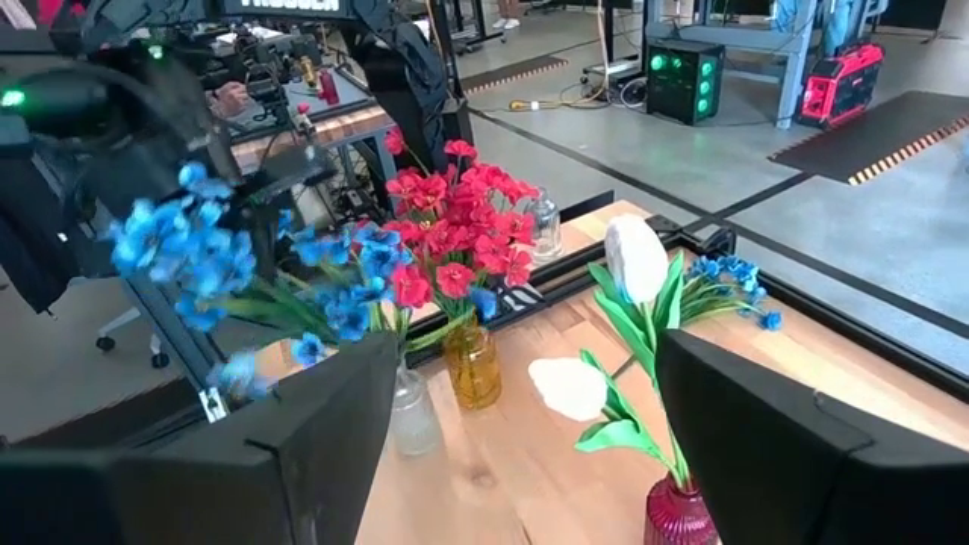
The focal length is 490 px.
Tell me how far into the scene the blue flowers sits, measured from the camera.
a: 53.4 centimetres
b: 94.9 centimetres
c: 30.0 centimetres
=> c
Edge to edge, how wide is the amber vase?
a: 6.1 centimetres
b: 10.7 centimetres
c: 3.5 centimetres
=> a
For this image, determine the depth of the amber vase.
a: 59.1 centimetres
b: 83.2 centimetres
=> a
